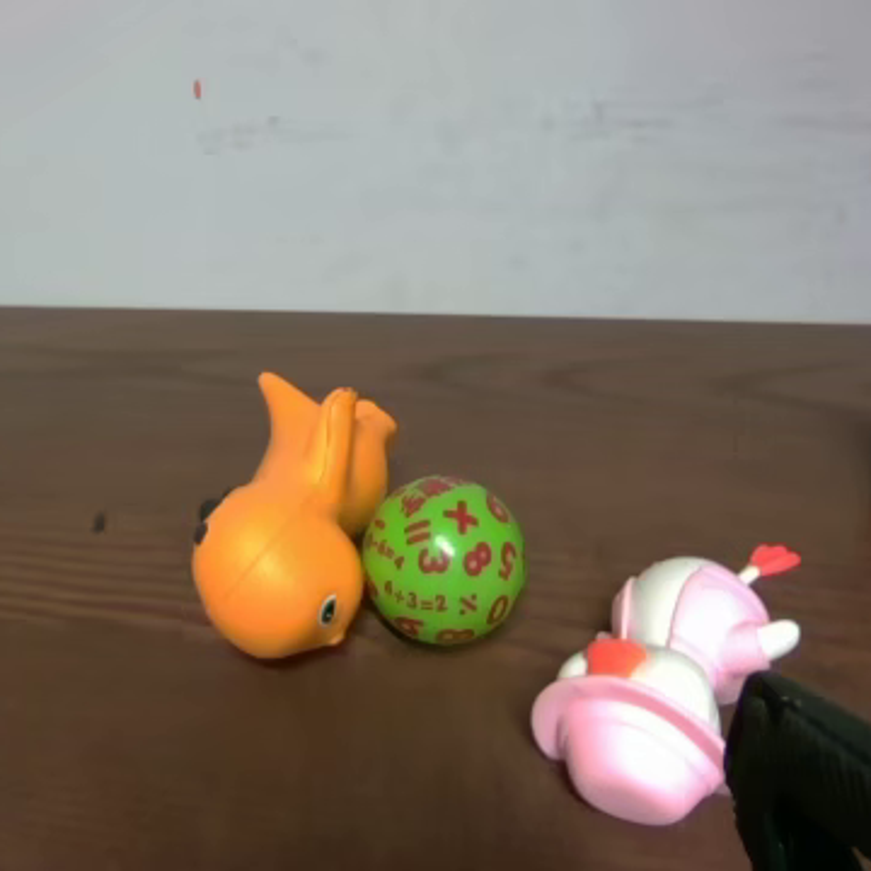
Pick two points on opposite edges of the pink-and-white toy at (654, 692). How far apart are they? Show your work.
True size ~ 9.9 cm
Edges: (598, 809), (718, 563)
Size in the image = sqrt((718 - 598)**2 + (809 - 563)**2) = 274 px
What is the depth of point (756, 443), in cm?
45.3
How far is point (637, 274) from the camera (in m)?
0.59
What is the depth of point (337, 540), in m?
0.31
